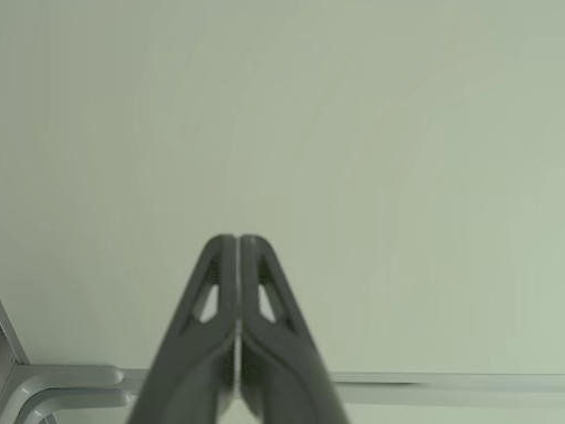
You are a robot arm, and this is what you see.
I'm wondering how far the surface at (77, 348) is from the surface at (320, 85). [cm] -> 55.6 centimetres
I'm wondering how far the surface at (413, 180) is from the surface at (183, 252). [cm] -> 30.3 centimetres
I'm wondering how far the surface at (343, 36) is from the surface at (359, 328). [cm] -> 42.4 centimetres
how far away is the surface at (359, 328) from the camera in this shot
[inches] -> 31.2 inches
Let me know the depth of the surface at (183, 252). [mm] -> 708 millimetres
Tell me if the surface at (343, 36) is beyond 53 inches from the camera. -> no
